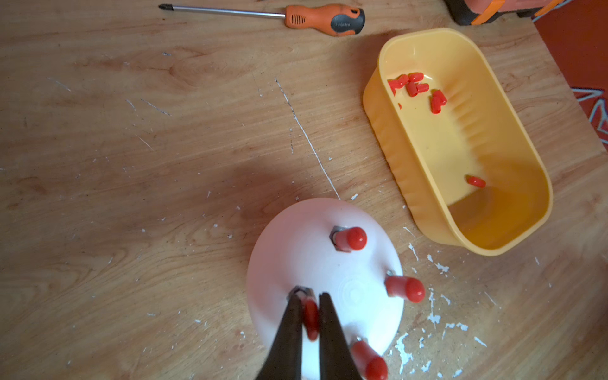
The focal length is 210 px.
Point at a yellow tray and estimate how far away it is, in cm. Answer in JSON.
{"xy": [473, 140], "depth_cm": 30.8}
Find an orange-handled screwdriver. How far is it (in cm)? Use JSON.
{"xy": [338, 20], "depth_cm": 28.4}
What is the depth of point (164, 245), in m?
0.203
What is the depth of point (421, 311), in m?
0.248
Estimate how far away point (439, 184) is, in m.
0.292
